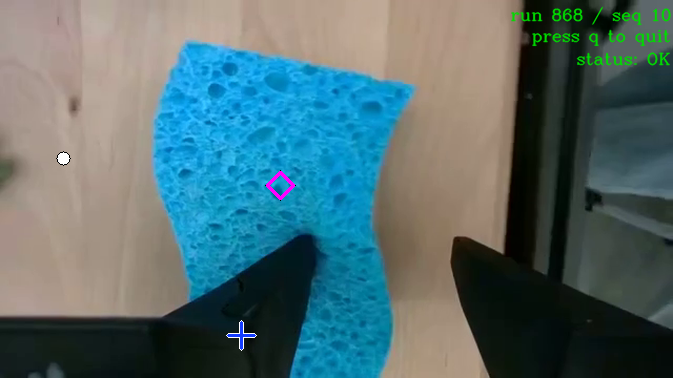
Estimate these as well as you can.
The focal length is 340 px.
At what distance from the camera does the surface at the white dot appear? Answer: 9.7 centimeters
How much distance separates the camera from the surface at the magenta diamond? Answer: 9.3 centimeters
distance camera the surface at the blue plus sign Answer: 6.0 centimeters
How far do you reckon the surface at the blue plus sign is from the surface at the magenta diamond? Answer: 4.3 centimeters
